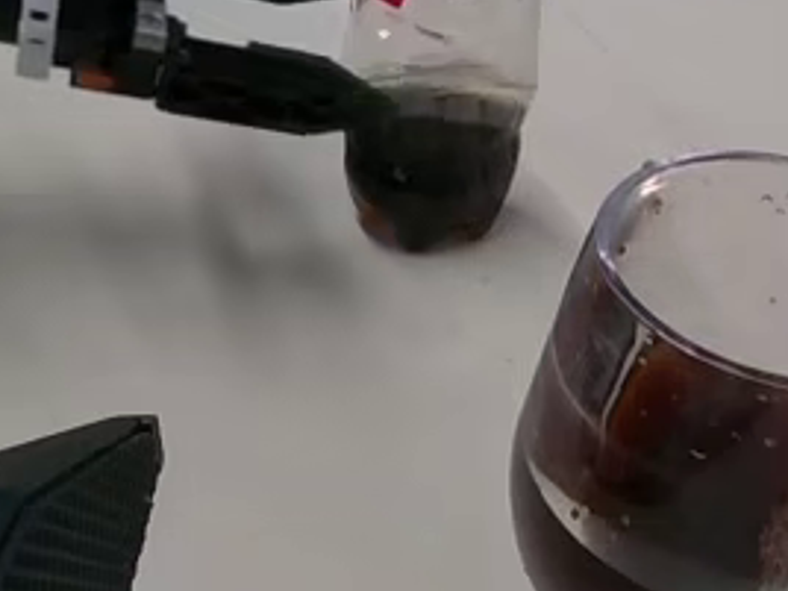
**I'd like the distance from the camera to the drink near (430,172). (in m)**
0.422 m

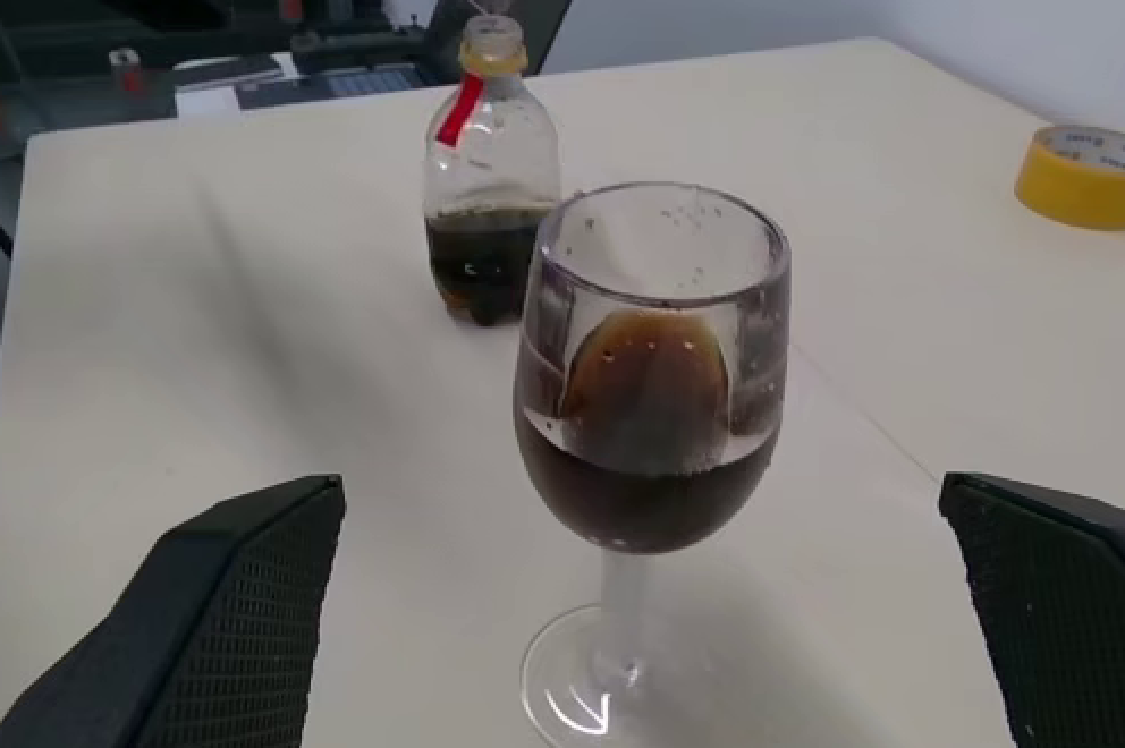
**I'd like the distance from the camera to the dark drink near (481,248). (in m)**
0.452 m

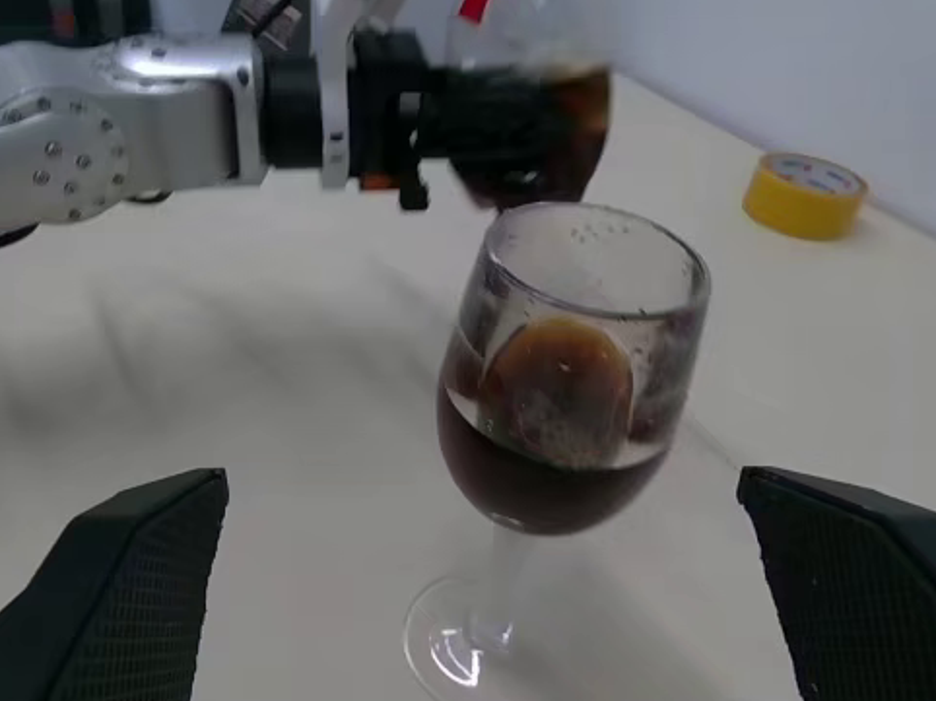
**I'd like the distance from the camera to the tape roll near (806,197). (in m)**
0.628 m

